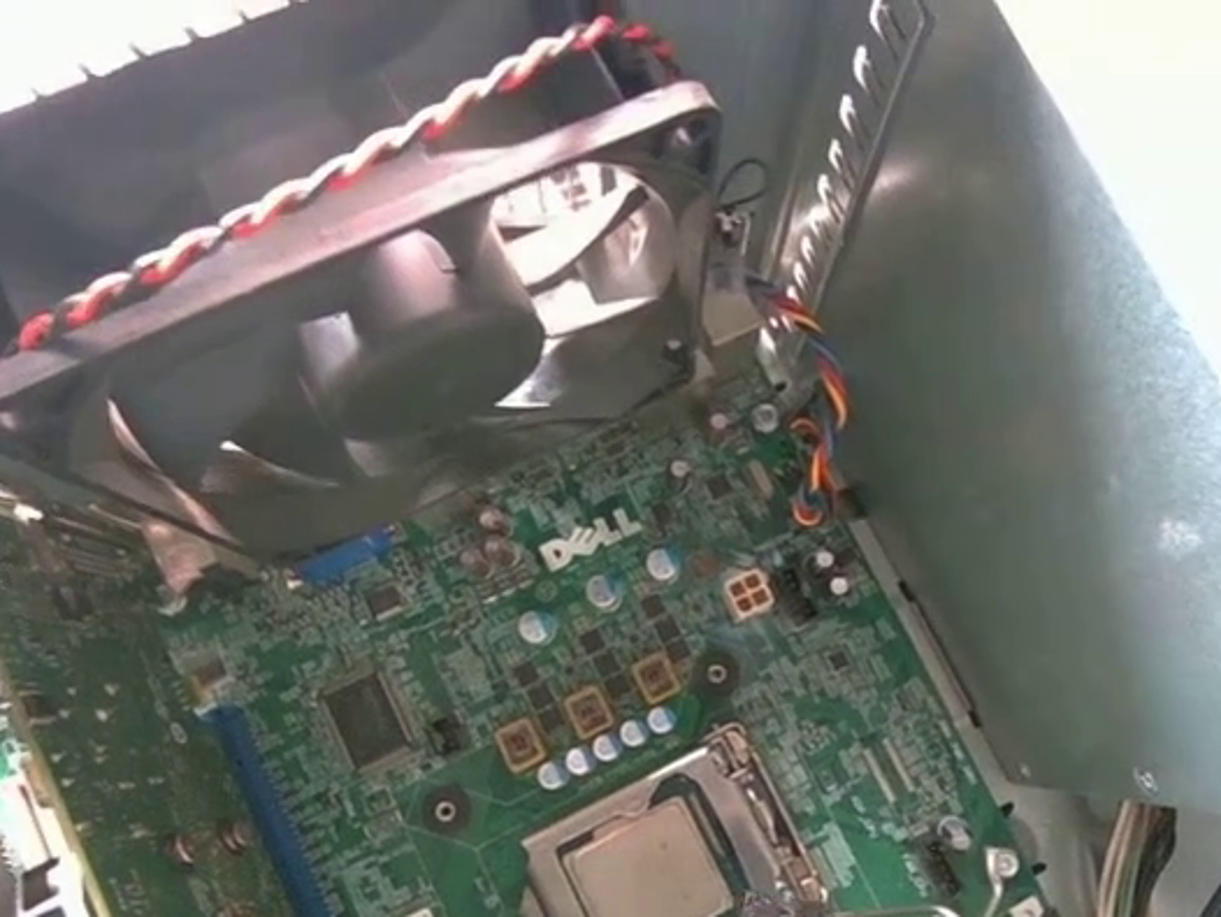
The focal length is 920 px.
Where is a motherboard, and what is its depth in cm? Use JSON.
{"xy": [435, 783], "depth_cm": 23.0}
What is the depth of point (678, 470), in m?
0.240
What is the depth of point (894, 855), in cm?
23.6
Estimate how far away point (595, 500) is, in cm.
24.6
